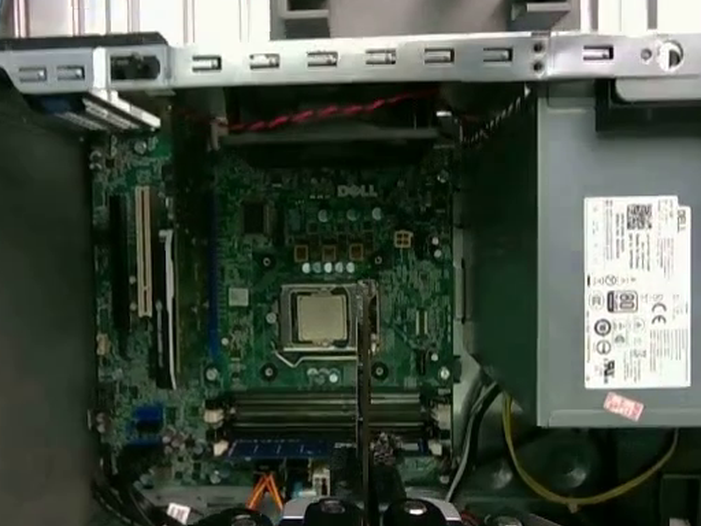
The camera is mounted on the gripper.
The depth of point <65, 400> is 32.5 cm.
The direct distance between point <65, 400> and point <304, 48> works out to 26.0 cm.
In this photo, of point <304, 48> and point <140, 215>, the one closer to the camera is point <304, 48>.
